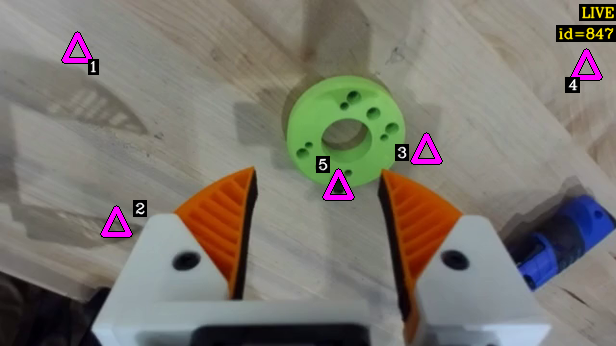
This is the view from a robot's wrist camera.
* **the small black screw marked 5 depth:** 10.8 inches
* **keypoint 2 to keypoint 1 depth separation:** 3.3 inches
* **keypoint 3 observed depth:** 11.3 inches
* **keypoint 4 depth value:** 10.0 inches
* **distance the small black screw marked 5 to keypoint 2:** 8.3 inches
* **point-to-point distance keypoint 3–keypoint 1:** 10.4 inches
